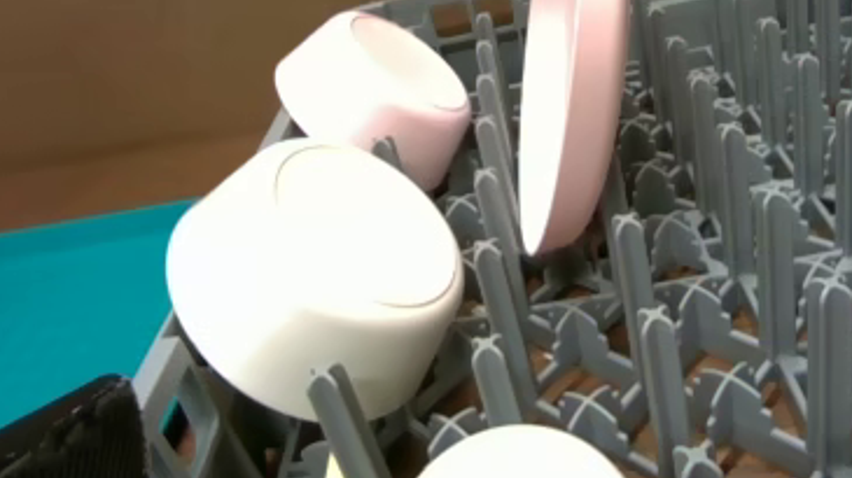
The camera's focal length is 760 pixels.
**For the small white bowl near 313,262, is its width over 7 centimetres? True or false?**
true

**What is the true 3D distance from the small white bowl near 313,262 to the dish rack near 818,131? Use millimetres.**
around 270 millimetres

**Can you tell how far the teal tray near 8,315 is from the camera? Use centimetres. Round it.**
around 48 centimetres

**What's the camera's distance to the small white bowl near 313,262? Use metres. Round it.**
around 0.27 metres

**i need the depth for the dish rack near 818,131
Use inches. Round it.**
around 16 inches

